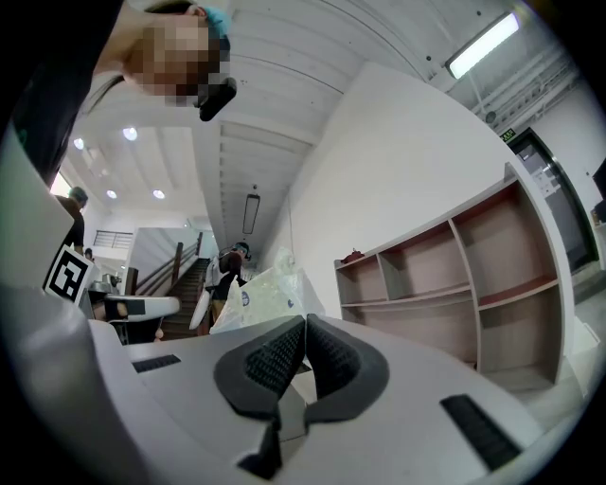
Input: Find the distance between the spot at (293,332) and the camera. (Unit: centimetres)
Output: 8.9 centimetres.
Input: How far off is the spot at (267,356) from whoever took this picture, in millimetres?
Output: 63 millimetres.
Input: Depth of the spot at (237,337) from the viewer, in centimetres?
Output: 6.5 centimetres.
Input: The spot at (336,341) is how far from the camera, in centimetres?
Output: 7.2 centimetres.
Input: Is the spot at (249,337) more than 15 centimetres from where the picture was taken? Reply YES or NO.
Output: NO.
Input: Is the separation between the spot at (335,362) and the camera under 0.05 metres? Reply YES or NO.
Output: NO.
